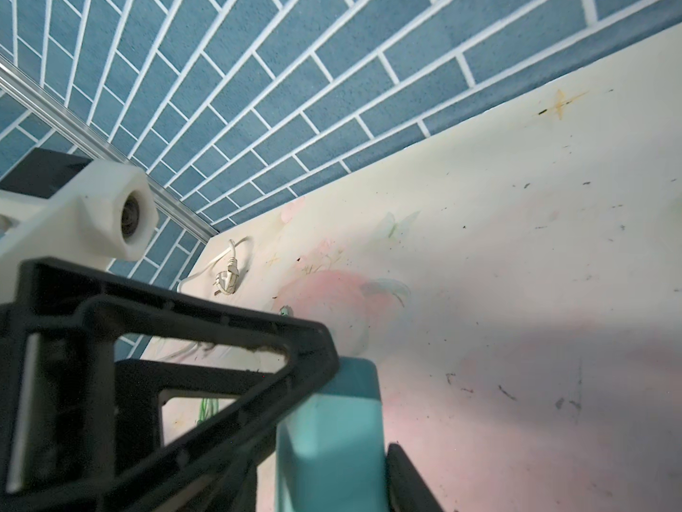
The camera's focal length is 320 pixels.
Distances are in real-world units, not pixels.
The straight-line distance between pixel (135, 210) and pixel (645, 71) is 322 millimeters.
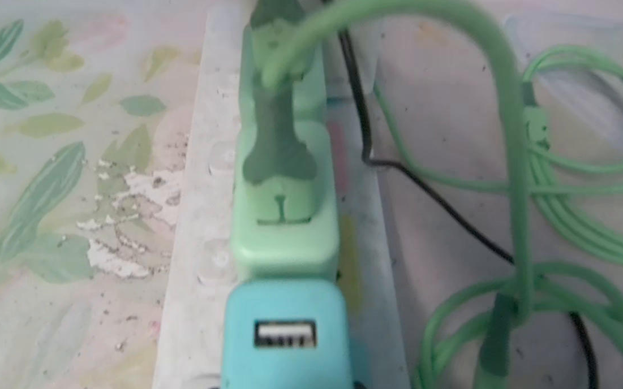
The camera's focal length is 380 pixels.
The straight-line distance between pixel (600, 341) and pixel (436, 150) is 96 millimeters.
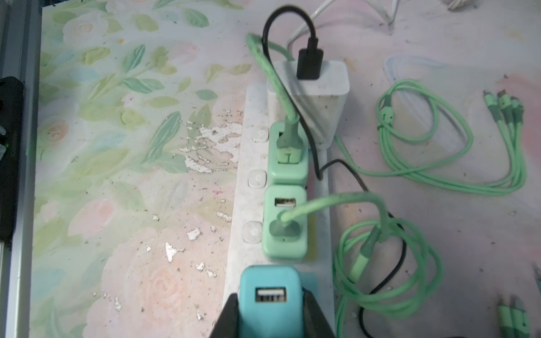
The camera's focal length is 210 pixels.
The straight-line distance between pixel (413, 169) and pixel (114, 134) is 319 millimeters.
